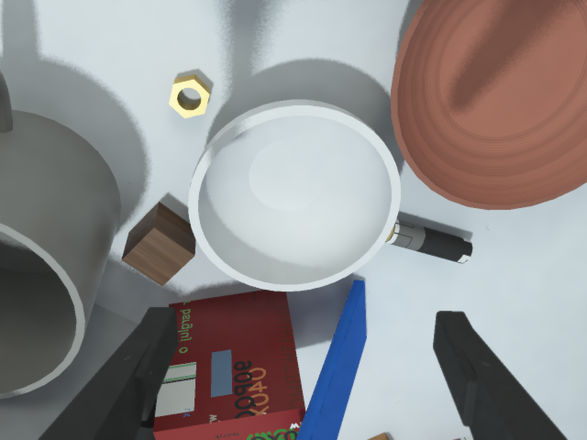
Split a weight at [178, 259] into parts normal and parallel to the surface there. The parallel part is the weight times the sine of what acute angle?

0°

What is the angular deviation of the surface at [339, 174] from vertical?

62°

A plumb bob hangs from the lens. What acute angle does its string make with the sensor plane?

58°

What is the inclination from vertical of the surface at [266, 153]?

89°

